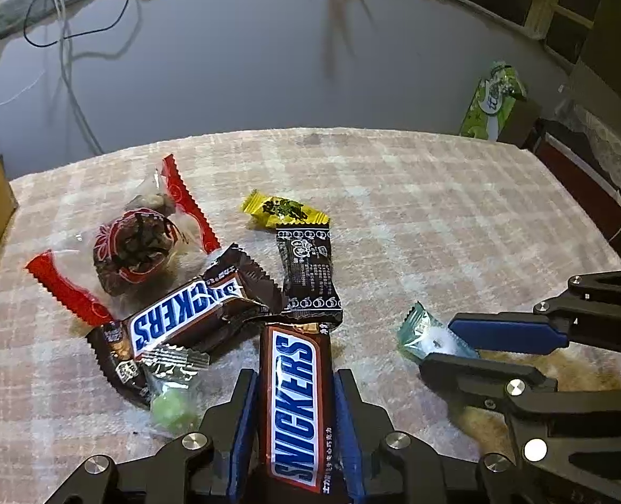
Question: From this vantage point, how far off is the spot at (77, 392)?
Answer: approx. 105 millimeters

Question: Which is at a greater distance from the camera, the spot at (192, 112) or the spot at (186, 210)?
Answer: the spot at (192, 112)

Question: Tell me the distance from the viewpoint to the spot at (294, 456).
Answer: approx. 90 millimeters

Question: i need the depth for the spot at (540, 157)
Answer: approx. 681 millimeters

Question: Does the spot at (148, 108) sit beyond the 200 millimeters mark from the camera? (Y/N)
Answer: Y

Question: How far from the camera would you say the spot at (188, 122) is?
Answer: approx. 593 millimeters

